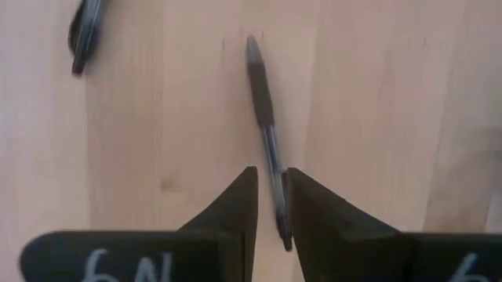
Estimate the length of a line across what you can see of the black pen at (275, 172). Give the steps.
True size ≈ 14.3 cm
Opposite edges: (249, 37), (291, 249)
Apparent size = √((291 - 249)² + (249 - 37)²) = 216 px
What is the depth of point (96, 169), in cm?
16.2
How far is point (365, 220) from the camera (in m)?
0.062
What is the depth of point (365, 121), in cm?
16.8
